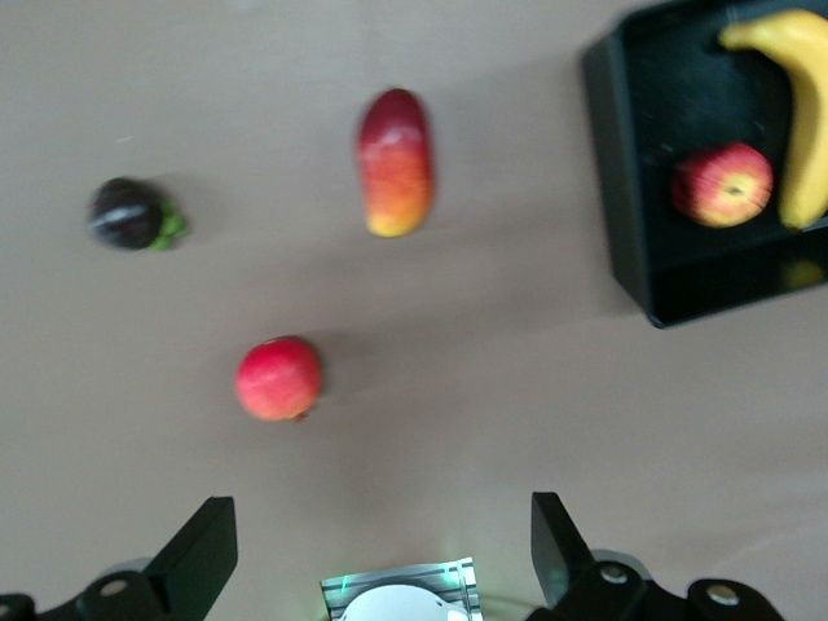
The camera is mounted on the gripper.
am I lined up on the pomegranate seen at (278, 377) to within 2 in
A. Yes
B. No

B

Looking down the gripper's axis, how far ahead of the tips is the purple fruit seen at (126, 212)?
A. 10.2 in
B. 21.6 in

A

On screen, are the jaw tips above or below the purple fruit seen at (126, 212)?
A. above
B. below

B

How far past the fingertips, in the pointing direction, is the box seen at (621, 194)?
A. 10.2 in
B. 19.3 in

A

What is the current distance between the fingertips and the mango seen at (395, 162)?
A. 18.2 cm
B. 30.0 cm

B

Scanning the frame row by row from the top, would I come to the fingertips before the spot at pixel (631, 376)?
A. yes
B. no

B

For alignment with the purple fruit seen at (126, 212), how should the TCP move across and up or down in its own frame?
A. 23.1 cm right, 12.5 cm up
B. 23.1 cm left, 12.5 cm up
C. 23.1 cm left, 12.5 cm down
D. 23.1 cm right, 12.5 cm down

B

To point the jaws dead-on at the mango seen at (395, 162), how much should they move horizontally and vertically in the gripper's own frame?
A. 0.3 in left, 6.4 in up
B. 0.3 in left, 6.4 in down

A

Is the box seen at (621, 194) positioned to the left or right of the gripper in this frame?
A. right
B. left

A

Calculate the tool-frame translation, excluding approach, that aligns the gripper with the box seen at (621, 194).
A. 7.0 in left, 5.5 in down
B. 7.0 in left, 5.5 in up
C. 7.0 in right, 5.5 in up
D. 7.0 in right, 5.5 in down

C

